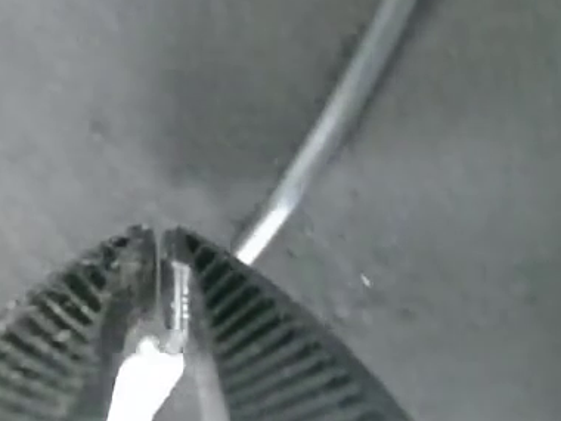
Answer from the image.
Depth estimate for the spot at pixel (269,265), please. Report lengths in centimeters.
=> ~14.1 centimetres.
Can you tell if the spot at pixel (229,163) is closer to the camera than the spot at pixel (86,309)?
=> No.
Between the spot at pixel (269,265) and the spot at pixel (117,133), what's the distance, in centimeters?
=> ~4.2 centimetres.
